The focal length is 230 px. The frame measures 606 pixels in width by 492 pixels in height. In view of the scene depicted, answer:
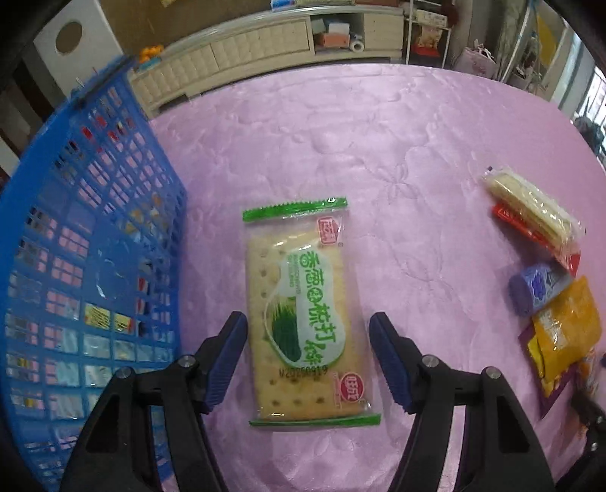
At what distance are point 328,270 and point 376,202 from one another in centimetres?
5.6

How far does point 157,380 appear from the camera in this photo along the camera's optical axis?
6.4 cm

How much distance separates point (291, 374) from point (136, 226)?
11.2 cm

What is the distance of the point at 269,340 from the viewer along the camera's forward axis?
110mm

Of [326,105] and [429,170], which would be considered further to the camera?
[326,105]

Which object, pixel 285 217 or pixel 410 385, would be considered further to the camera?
pixel 285 217

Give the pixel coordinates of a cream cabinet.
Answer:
(242,57)

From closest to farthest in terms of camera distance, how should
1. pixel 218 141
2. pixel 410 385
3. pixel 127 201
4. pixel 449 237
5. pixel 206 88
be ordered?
pixel 410 385 < pixel 127 201 < pixel 449 237 < pixel 218 141 < pixel 206 88

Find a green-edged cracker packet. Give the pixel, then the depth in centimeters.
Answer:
(303,314), 11.2 centimeters

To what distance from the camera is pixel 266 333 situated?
0.368 ft

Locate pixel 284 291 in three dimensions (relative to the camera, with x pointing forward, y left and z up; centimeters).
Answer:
(11.8, 1.1, -1.9)

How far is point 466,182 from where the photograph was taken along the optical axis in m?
0.138

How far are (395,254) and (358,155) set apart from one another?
0.080 m

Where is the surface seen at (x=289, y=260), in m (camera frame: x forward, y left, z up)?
(0.125, 0.009, -0.004)

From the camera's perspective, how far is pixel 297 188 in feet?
0.492

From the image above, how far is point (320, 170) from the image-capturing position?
154mm

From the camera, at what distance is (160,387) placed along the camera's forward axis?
0.202 feet

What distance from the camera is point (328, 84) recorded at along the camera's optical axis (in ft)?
0.677

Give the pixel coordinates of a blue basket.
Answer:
[76,265]

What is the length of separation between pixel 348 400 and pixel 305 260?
76 mm
